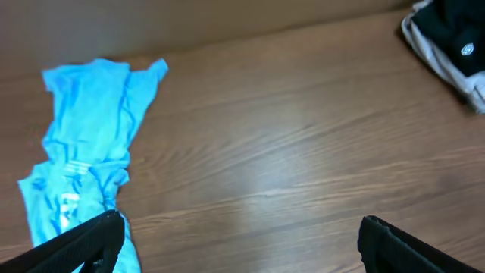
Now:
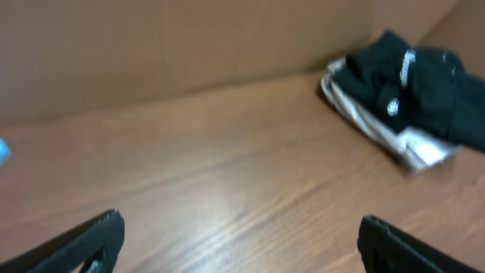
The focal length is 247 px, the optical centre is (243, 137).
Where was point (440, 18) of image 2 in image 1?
out of view
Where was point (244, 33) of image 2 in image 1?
out of view
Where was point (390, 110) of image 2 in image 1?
[464, 53]
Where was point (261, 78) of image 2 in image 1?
[343, 17]
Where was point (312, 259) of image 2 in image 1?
[357, 162]
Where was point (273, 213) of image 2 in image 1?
[333, 127]
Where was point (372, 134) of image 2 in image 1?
[443, 74]
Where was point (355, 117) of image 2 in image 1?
[429, 58]
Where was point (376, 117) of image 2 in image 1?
[449, 59]
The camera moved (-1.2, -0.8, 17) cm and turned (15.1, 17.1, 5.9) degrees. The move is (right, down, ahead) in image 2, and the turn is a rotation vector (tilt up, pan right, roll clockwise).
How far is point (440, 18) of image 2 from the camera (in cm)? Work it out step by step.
Same point in image 1: out of view, so can't triangulate
Estimated depth ~ 68.1 cm
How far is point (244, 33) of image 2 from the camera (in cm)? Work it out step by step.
Same point in image 1: out of view, so can't triangulate
Estimated depth ~ 42.4 cm
